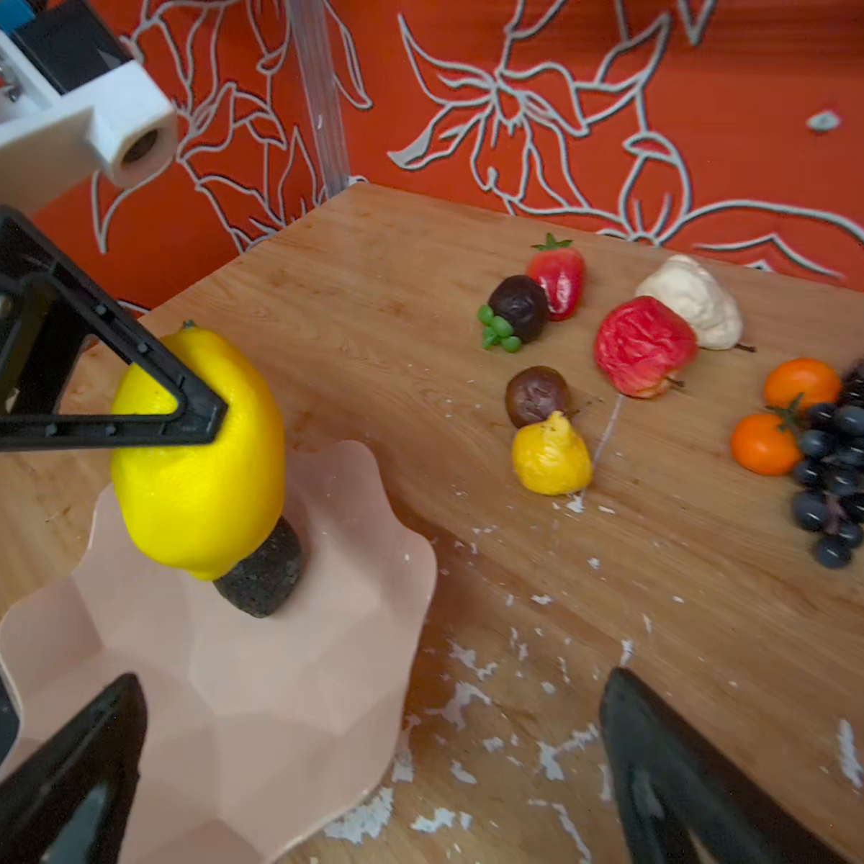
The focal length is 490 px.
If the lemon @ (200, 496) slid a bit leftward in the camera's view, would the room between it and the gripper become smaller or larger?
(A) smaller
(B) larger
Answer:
(B) larger
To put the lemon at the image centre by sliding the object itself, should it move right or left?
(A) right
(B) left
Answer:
(A) right
